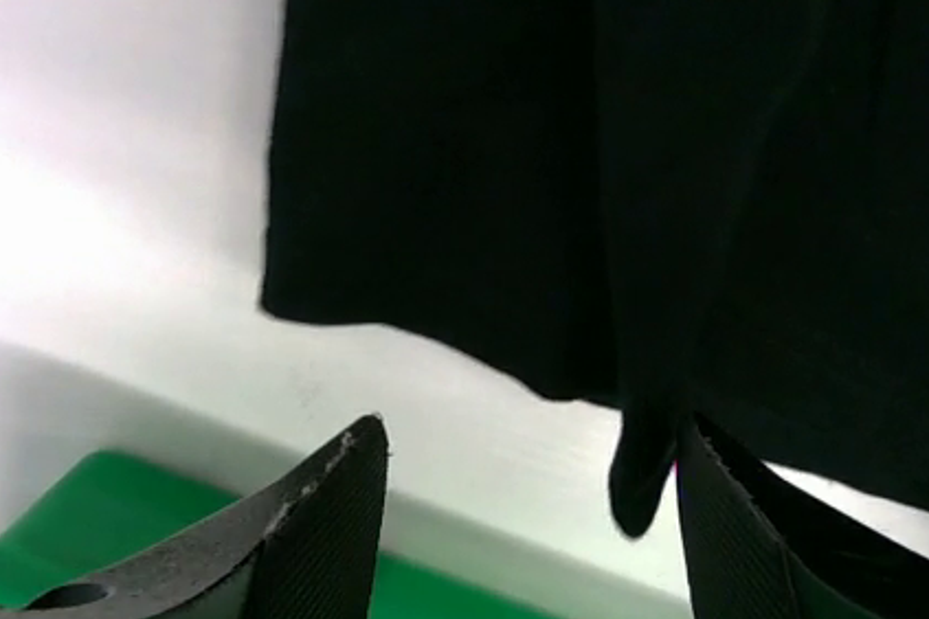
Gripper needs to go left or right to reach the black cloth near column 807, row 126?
Looks like right.

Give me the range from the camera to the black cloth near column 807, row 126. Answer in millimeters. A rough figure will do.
Roughly 166 mm from the viewpoint.

